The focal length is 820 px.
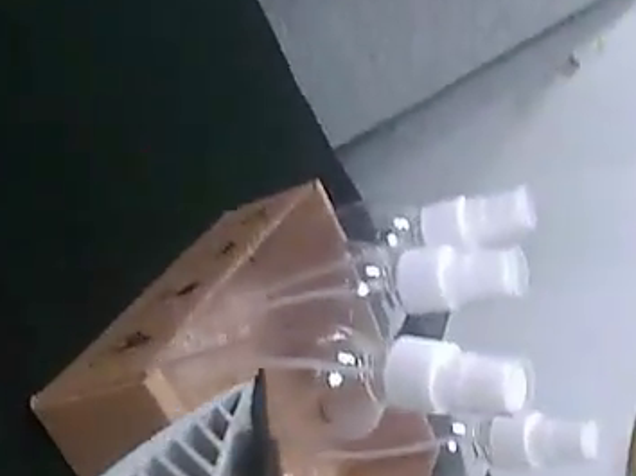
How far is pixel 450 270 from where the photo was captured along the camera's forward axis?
0.941 feet

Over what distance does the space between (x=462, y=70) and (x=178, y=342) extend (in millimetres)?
429

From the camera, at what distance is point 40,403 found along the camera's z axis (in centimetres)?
26.4

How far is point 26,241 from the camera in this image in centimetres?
28.7

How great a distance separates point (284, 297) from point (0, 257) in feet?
0.39

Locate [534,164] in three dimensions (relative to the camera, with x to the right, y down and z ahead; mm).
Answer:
(435, -148, 1632)

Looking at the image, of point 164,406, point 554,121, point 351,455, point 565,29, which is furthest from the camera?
point 554,121

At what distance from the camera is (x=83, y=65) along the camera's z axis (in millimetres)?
341

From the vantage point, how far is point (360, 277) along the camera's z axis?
0.31 metres

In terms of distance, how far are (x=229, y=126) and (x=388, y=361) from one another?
205mm

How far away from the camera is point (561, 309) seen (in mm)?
1400

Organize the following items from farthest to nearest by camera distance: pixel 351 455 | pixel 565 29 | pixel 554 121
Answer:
pixel 554 121, pixel 565 29, pixel 351 455

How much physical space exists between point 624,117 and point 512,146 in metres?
0.23

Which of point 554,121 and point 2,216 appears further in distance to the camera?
point 554,121

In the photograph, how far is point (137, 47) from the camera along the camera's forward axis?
14.79 inches

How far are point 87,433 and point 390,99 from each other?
17.48 inches

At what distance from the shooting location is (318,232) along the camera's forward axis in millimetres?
380

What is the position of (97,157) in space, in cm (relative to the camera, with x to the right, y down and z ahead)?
(-8.7, -3.2, 33.1)

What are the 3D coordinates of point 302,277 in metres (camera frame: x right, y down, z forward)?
(-0.007, 0.017, 0.354)

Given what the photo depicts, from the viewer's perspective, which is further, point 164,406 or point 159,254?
point 159,254

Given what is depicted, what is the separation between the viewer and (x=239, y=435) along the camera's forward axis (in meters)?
0.11

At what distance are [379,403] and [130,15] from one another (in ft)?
0.72
